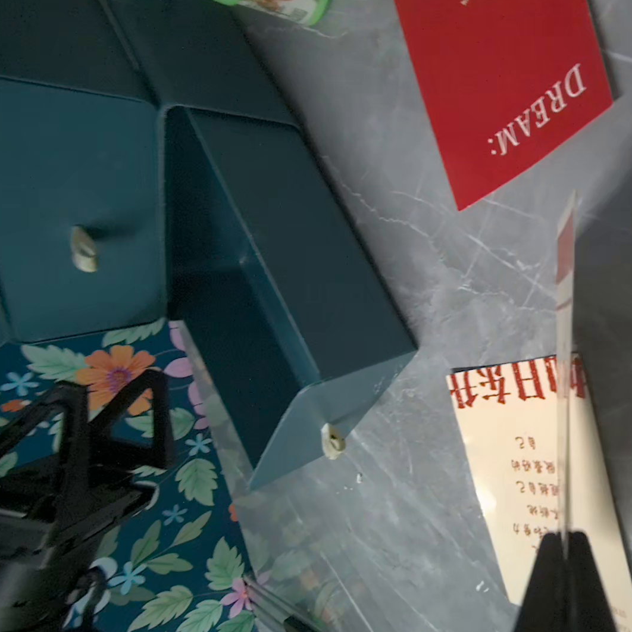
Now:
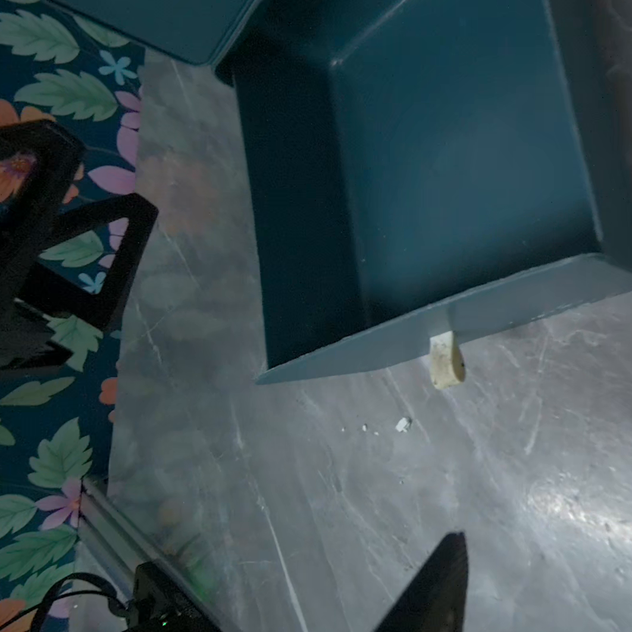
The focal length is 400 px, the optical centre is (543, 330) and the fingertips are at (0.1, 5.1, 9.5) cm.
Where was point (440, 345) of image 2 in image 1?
[325, 433]
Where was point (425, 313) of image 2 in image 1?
[294, 414]
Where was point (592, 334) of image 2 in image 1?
[409, 390]
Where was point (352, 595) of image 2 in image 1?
[379, 595]
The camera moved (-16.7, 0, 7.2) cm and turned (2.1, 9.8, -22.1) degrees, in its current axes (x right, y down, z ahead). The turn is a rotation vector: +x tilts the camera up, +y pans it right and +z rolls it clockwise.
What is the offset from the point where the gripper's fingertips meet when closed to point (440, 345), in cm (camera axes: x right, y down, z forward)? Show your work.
Same point in image 1: (325, 433)
Lens distortion: small
Without the rotation = (325, 433) rotated by (-2.1, -9.8, 22.1) degrees = (195, 346)
Parallax in x = 195 - 440 = -245 px
Pixels from centre = 195 - 543 = -348 px
Depth = (focal length * move right - pixels from centre * move ahead) / parallax = (400 * (-16.7) - (-348) * 7.2) / (-245) = (-6680 - (-2505.6)) / (-245) = -4174.4 / (-245) = 17.0 cm
Right of the camera = (x - centre x) * depth / focal length = (440 - 543) * 17.0 / 400 = -4.4 cm
Down from the camera = (y - centre y) * depth / focal length = (345 - 330) * 17.0 / 400 = 0.6 cm
From the fingertips = (right, down, depth) - fingertips = (-4.4, 0.6, 17.0) - (0.1, 5.1, 9.5) = (-4.5, -4.5, 7.5) cm
Is that point where the fingertips would close? no
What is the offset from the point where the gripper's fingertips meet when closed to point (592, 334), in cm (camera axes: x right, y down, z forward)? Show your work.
Same point in image 1: (409, 390)
Lens distortion: small
Without the rotation = (409, 390) rotated by (-2.1, -9.8, 22.1) degrees = (311, 337)
Parallax in x = 311 - 592 = -281 px
Pixels from centre = 311 - 543 = -232 px
Depth = (focal length * move right - pixels from centre * move ahead) / parallax = (400 * (-16.7) - (-232) * 7.2) / (-281) = (-6680 - (-1670.4)) / (-281) = -5009.6 / (-281) = 17.8 cm
Right of the camera = (x - centre x) * depth / focal length = (592 - 543) * 17.8 / 400 = 2.2 cm
Down from the camera = (y - centre y) * depth / focal length = (334 - 330) * 17.8 / 400 = 0.2 cm
From the fingertips = (right, down, depth) - fingertips = (2.2, 0.2, 17.8) - (0.1, 5.1, 9.5) = (2.1, -4.9, 8.3) cm
Is that point where the fingertips would close? no
